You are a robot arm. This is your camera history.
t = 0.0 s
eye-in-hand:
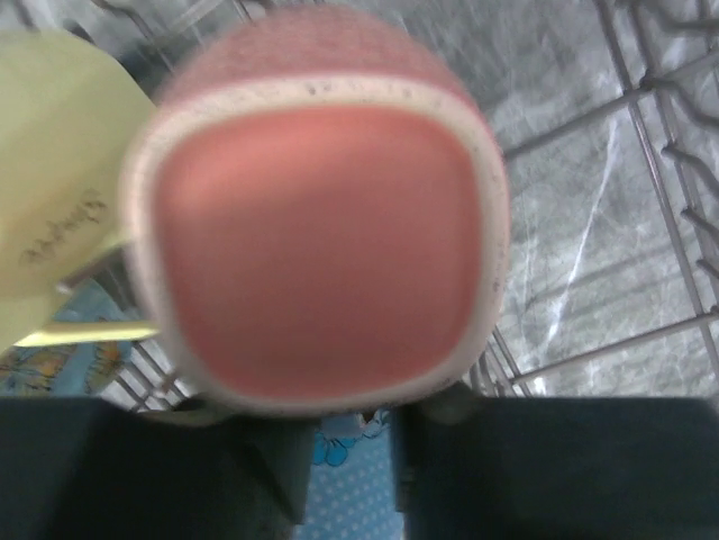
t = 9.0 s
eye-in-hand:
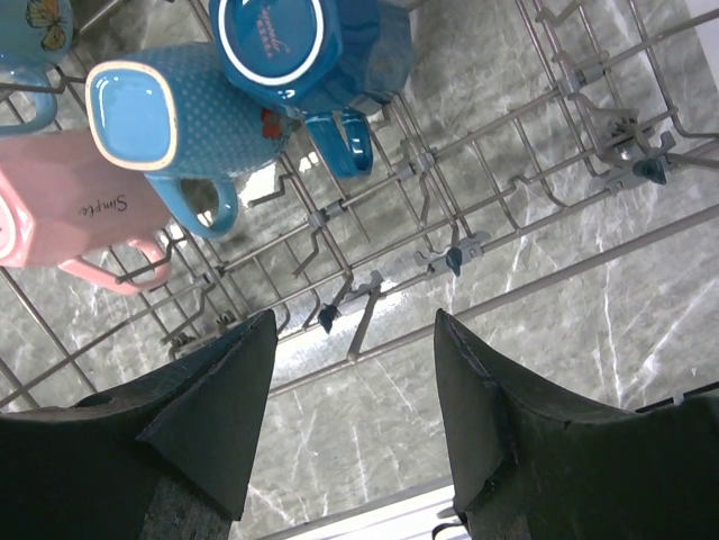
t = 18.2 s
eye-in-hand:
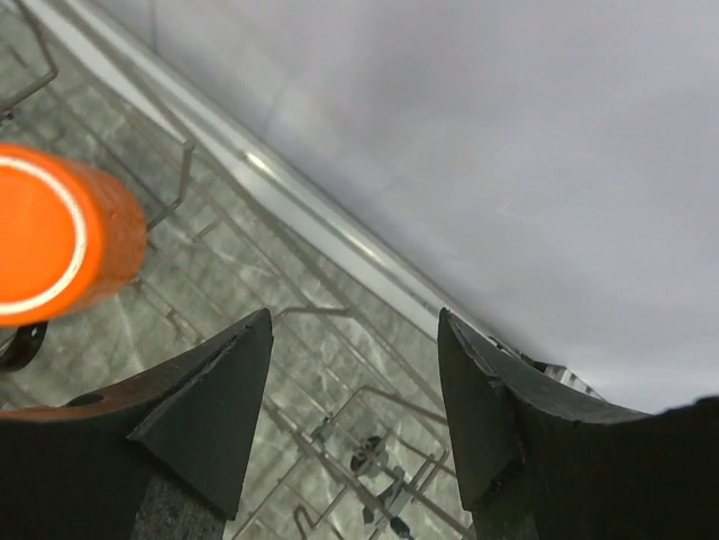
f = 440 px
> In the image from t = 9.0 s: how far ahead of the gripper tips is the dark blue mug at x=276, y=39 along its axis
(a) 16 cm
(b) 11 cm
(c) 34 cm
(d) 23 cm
b
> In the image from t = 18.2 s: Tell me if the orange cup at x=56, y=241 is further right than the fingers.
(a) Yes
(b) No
b
